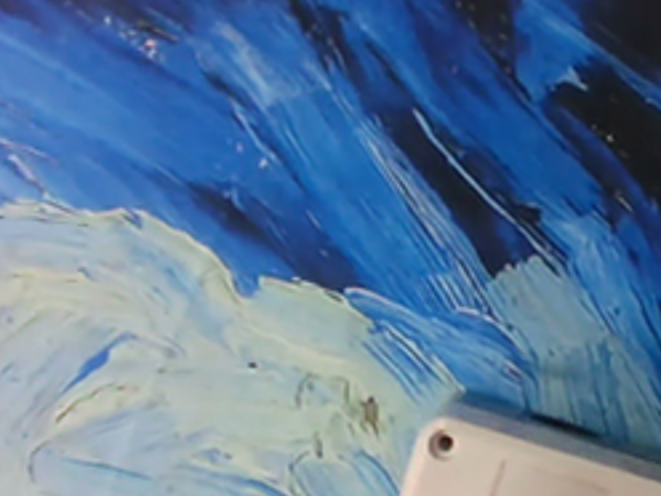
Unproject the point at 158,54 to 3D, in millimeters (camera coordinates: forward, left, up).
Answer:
(371, 50, 57)

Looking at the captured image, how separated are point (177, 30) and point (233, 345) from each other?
94 mm

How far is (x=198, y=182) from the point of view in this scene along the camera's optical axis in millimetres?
368

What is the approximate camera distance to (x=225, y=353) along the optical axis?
366mm

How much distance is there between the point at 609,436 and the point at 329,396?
3.30 inches

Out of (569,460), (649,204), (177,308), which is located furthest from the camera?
(177,308)

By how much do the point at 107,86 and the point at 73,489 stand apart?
0.119 metres

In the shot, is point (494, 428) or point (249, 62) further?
point (249, 62)

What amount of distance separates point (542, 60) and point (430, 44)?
0.033 metres

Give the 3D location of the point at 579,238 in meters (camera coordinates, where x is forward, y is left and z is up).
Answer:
(0.348, -0.073, 0.003)

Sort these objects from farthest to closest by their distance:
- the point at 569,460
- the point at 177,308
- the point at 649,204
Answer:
1. the point at 177,308
2. the point at 649,204
3. the point at 569,460

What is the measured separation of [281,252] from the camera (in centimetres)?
36.4

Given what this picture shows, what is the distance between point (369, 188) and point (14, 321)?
112 millimetres

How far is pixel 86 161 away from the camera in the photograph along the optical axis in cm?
37.4

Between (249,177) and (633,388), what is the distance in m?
0.130

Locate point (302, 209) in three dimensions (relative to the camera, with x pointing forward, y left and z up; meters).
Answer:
(0.363, 0.008, 0.011)

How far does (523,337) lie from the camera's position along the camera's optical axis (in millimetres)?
351

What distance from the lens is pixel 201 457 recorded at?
367 millimetres

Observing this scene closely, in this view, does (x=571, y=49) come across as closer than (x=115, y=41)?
Yes

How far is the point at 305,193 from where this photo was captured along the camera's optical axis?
36.3 cm

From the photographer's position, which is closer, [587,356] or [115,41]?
[587,356]

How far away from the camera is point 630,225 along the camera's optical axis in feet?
1.134

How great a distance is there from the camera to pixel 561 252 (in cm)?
34.9
